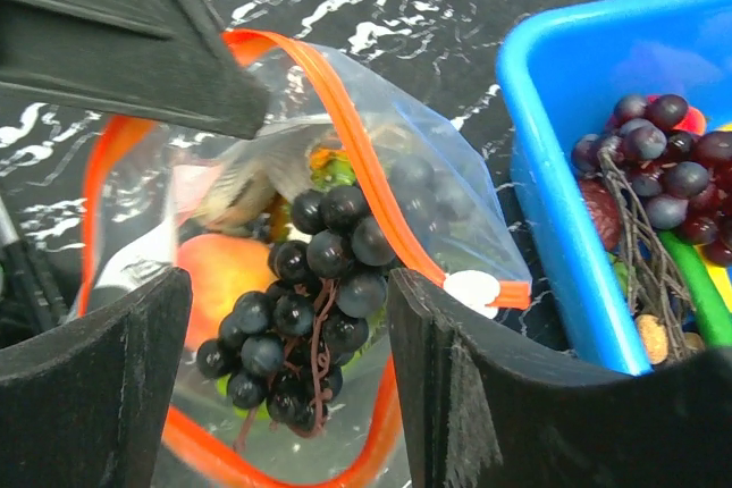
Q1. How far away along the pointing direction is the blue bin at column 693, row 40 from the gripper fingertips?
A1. Still 7.7 inches.

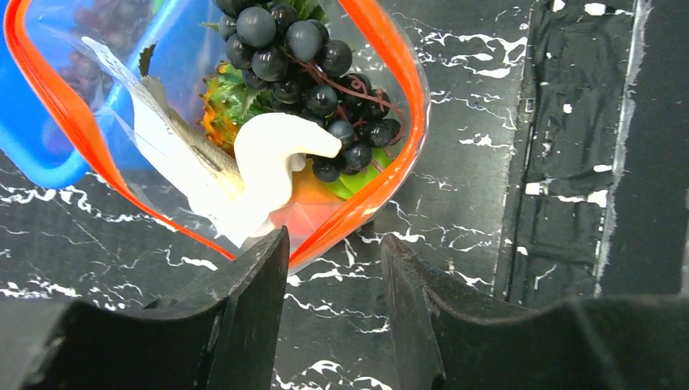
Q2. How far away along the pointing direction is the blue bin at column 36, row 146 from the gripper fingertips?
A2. Still 5.7 inches.

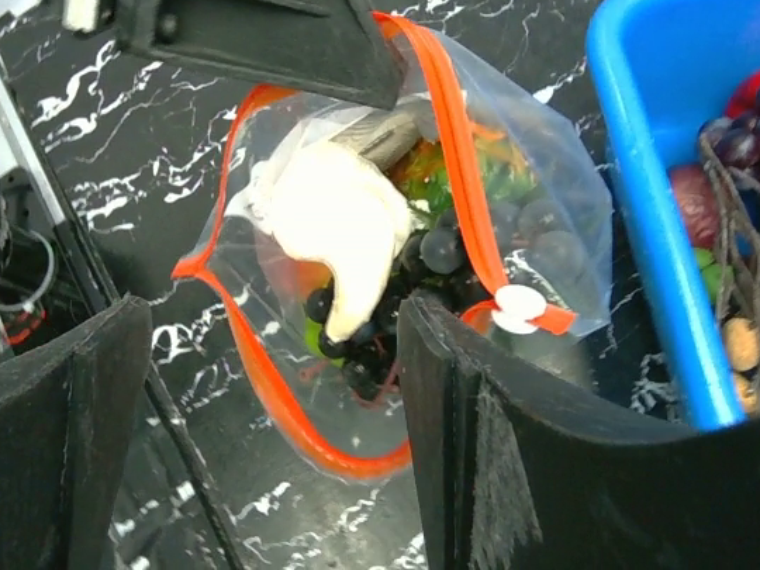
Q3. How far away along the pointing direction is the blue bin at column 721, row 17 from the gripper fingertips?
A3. Still 8.5 inches.

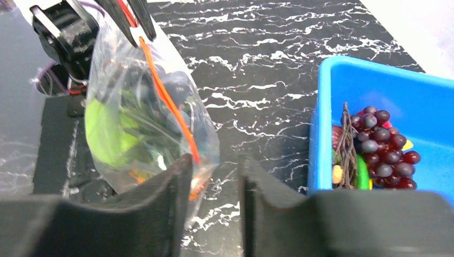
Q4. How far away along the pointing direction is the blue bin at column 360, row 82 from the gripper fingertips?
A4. Still 8.6 inches.

